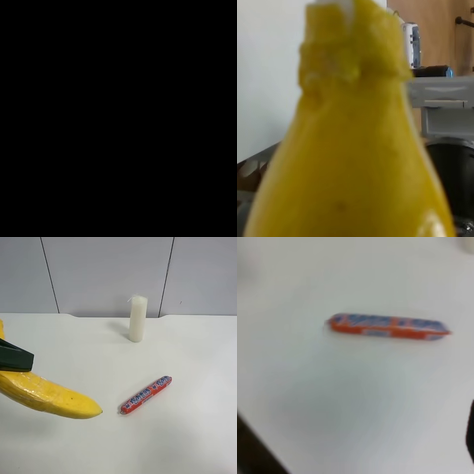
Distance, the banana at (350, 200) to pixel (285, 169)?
1.4 cm
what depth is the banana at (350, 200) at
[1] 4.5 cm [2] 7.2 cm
2
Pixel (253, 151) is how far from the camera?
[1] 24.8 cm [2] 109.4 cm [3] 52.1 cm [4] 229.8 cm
3
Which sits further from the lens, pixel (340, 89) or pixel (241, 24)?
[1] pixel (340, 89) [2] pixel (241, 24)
2
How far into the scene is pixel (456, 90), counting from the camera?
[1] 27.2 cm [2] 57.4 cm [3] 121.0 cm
3
